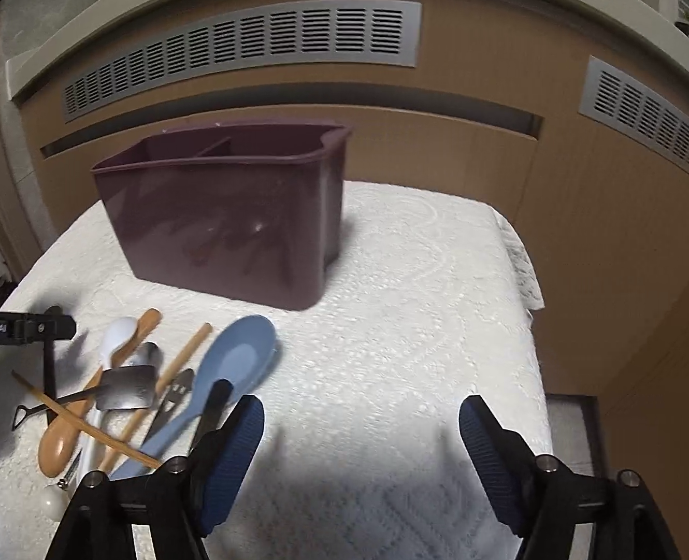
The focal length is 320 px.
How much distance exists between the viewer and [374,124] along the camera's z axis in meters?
0.323

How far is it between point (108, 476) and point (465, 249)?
11.92 inches

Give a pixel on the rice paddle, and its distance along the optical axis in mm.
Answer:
(237, 356), 166 mm

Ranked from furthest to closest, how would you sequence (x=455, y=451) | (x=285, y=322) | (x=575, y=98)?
(x=575, y=98) > (x=285, y=322) > (x=455, y=451)

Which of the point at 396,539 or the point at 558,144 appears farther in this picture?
the point at 558,144

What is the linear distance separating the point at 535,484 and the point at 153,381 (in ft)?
0.595

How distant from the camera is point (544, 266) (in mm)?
390

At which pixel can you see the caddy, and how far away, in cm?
[229, 221], 15.9 cm

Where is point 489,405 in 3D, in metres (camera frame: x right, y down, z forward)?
(0.079, 0.067, 0.150)

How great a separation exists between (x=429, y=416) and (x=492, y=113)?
31.7cm

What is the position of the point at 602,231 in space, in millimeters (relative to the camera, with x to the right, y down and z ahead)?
(352, -78, 331)

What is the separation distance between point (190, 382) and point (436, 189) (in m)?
0.323

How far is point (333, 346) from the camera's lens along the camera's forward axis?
0.594 feet

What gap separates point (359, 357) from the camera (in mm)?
175

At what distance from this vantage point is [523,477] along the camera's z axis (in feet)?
0.191

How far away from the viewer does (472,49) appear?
24.5 centimetres

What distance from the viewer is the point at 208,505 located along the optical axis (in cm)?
6.0

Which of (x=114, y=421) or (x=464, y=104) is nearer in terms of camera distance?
(x=114, y=421)

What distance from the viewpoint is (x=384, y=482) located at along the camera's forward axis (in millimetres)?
121
